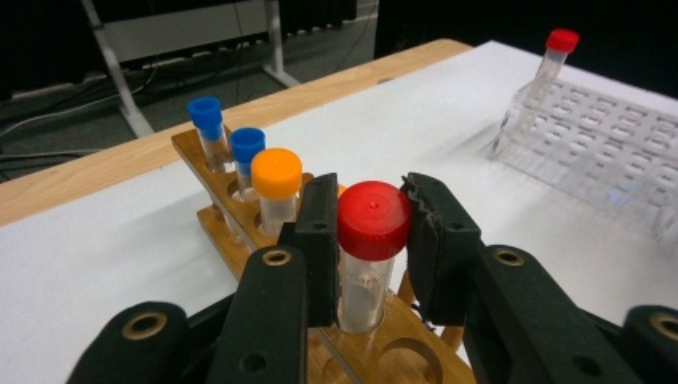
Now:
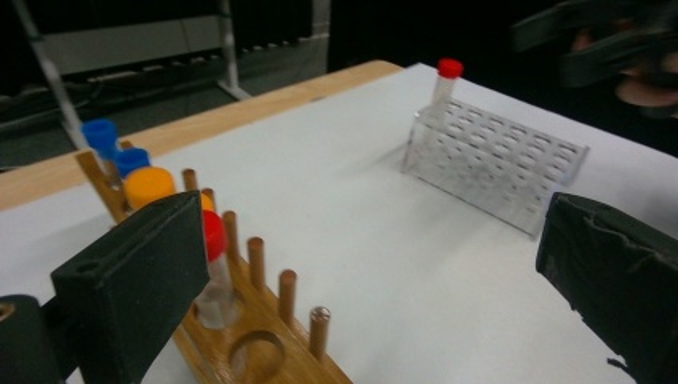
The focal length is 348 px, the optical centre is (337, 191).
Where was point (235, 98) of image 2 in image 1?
[281, 83]
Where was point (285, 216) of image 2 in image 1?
hidden
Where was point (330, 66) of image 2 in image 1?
[377, 49]
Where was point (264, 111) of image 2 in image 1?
[330, 93]
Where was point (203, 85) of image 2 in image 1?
[249, 70]
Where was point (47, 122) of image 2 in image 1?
[106, 108]
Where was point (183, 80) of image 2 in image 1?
[229, 66]
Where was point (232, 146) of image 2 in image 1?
[305, 129]
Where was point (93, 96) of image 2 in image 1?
[147, 83]
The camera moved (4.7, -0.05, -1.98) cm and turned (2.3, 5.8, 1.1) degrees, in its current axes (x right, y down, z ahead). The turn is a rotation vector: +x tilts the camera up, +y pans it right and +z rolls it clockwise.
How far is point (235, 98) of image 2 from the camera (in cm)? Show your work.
Match in image 1: (281, 83)
Lens distortion: small
Without the rotation = (281, 83) rotated by (-2.3, -5.8, -1.1) degrees = (243, 97)
Parallax in x = 243 - 235 = 8 px, too small to triangulate
Estimated depth ≈ 178.1 cm
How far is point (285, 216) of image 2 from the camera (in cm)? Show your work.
Match in image 1: hidden, so can't triangulate
Estimated depth ≈ 32.4 cm
